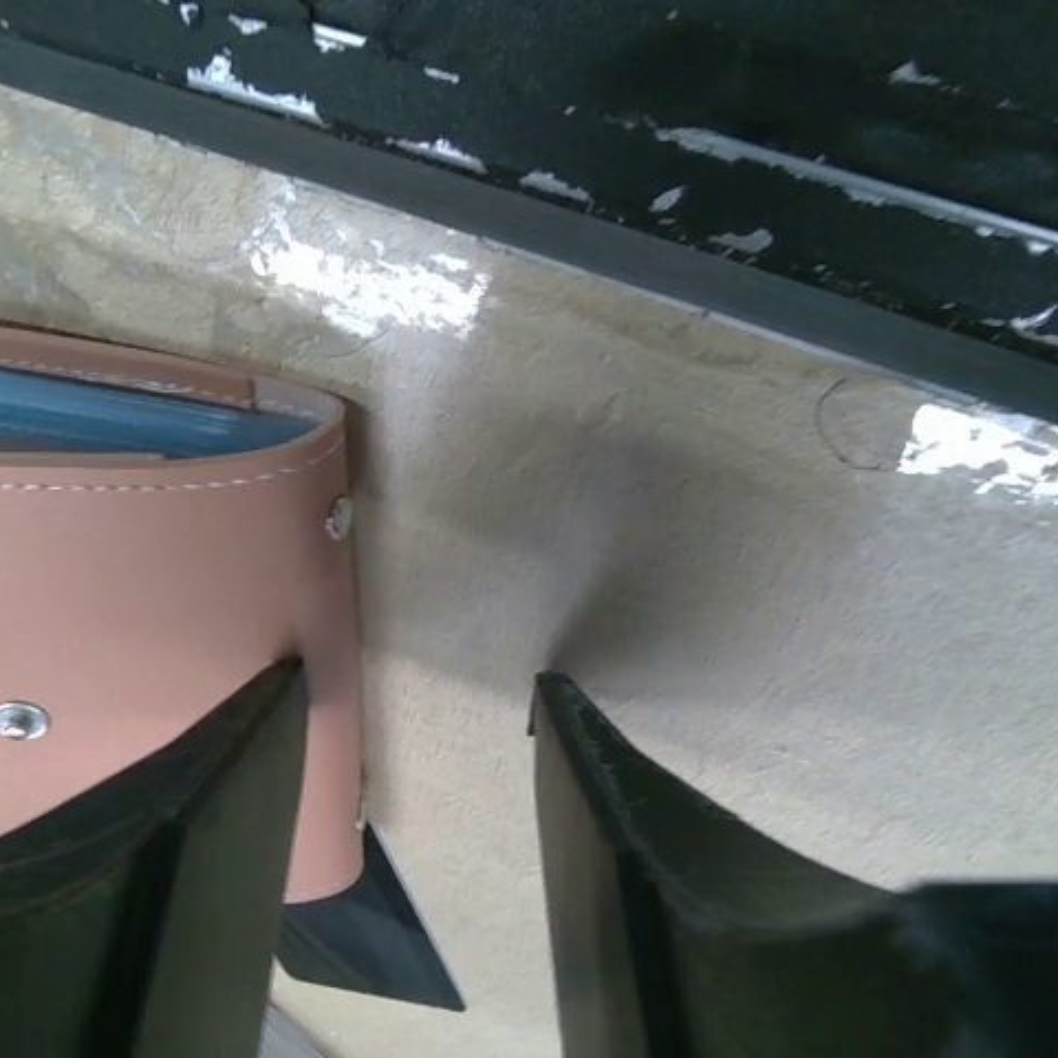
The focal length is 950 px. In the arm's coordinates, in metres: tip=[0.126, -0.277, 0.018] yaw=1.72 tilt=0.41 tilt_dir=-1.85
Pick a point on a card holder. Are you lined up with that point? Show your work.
Card holder: pixel (67, 589)
Spot straight below the gripper: (445, 645)
Offset right in the picture ≈ -0.045 m
Offset up in the picture ≈ 0.021 m
Picture right, in the arm's axes = (cos(yaw), sin(yaw)) = (cos(1.72), sin(1.72)) = (-0.149, 0.989)
Picture up, in the arm's axes = (-sin(yaw), cos(yaw)) = (-0.989, -0.149)
Move = offset right × picture right + offset up × picture up = -0.045 × (-0.149, 0.989) + 0.021 × (-0.989, -0.149) = (-0.014, -0.048) m
Goal = tip + move = (0.126, -0.277) + (-0.014, -0.048) = (0.112, -0.325) m
Distance to move = √((-0.014)² + (-0.048)²) = 0.050 m
Lined up (within 0.02 m)? 0.050 ≥ 0.02, so no
